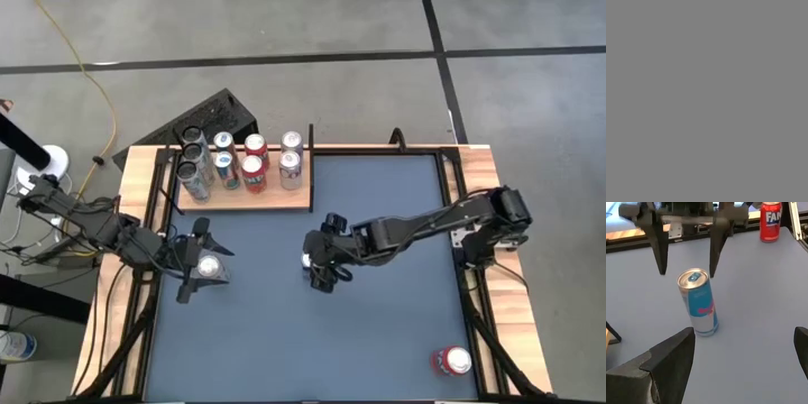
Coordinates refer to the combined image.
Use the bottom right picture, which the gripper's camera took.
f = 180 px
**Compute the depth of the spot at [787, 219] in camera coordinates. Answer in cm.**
65.2 centimeters

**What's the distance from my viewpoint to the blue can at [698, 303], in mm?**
322 millimeters

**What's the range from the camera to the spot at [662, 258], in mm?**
308 millimeters

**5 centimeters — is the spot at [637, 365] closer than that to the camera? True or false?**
false

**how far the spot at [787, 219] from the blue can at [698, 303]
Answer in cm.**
55.5 centimeters

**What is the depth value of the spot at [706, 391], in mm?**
307 millimeters

